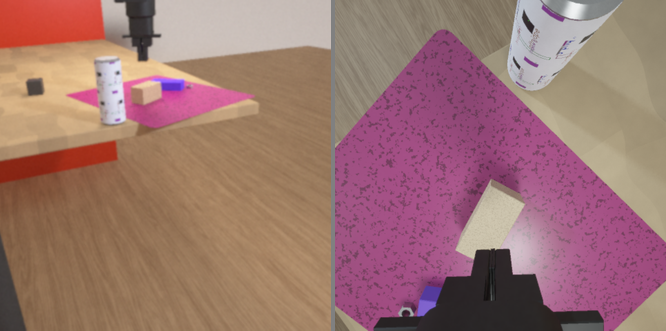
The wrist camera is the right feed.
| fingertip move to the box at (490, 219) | left: 0.3 cm, then up: 1.0 cm, then forward: 5.7 cm |
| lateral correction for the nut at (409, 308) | left |
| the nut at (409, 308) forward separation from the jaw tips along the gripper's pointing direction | 8.8 cm |
